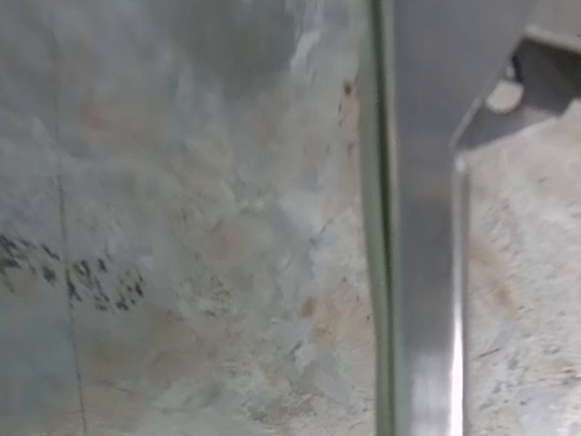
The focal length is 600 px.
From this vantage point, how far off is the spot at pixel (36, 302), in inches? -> 7.6 in
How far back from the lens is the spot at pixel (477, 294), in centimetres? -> 15.9 cm
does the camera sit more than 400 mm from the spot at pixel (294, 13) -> no
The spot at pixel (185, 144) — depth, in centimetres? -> 18.5 cm
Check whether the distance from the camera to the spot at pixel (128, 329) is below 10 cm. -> no
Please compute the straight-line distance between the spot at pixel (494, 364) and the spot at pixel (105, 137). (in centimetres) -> 12.5 cm
